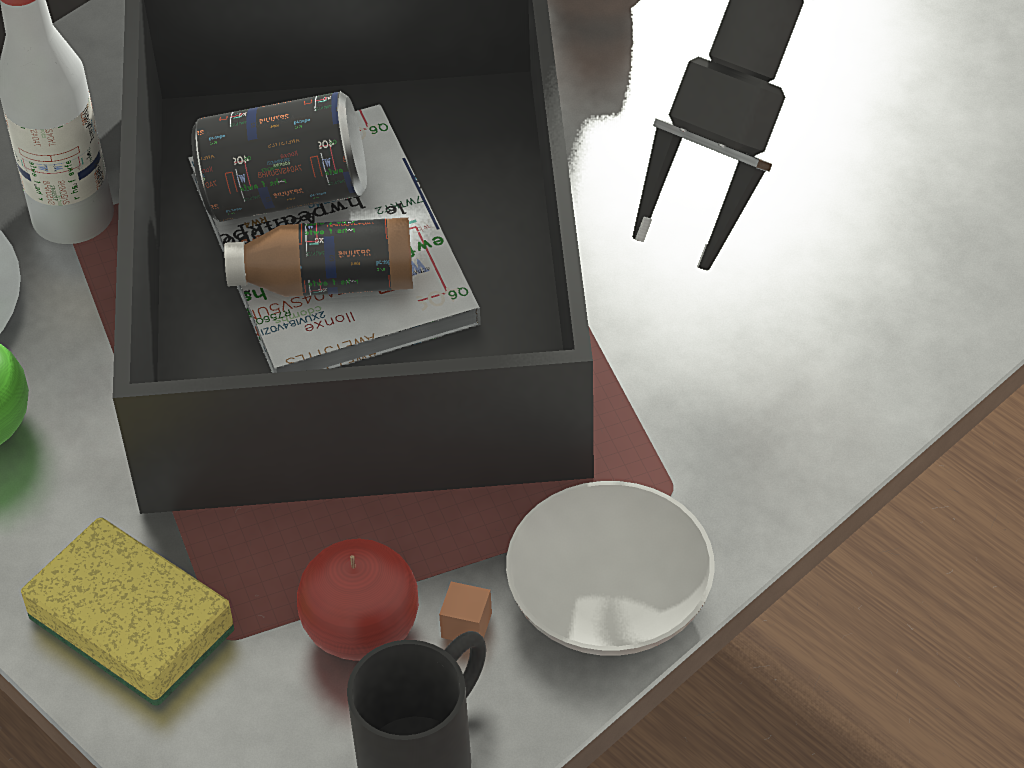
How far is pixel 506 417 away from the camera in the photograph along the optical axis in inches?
64.09

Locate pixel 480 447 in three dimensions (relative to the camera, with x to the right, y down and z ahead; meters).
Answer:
(-0.020, 0.041, 1.649)

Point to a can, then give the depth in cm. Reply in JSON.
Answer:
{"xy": [279, 157], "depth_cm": 175.4}

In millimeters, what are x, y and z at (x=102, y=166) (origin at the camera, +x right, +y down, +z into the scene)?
(-291, -155, 1811)

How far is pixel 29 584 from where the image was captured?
1.60 metres

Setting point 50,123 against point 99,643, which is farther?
point 50,123

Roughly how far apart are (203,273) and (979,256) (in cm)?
55.0

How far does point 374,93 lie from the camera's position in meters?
1.92

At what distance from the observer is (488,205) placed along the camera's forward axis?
1.84 m

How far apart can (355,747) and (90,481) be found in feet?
0.99

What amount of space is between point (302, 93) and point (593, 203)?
0.25m

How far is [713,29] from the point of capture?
1959 millimetres

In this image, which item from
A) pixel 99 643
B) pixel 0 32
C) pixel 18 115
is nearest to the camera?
pixel 99 643

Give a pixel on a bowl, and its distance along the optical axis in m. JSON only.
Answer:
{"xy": [610, 567], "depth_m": 1.632}

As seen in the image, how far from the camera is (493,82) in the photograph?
192.4 cm

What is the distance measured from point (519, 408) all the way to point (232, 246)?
25.4cm

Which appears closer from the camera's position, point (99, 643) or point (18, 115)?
point (99, 643)

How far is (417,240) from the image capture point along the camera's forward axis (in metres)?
1.80

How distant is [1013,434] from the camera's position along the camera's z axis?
8.225 feet
